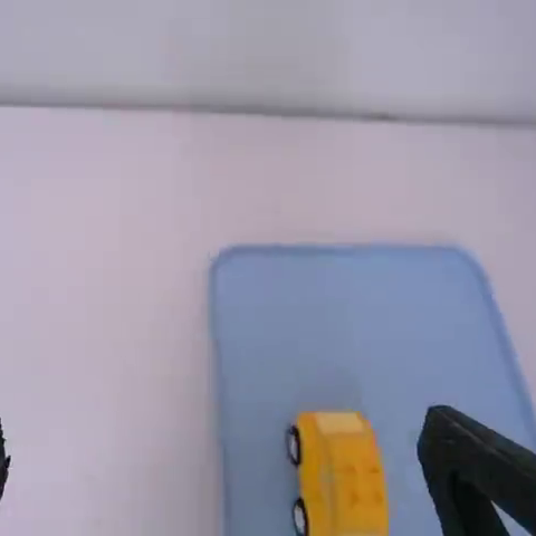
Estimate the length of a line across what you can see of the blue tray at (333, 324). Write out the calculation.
Real span ≈ 27.5 cm
Opposite edges: (214, 390), (526, 390)
Apparent span = 526 - 214 = 312 px
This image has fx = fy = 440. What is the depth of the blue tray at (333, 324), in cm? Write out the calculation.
Depth = focal length * real span / apparent span = 440 * 27.5 / 312 = 38.8 cm
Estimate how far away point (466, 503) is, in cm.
8.1
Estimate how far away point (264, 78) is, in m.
0.443
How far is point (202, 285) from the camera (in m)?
0.391
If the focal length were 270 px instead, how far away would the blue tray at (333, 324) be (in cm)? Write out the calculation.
Depth = focal length * real span / apparent span = 270 * 27.5 / 312 = 23.8 cm
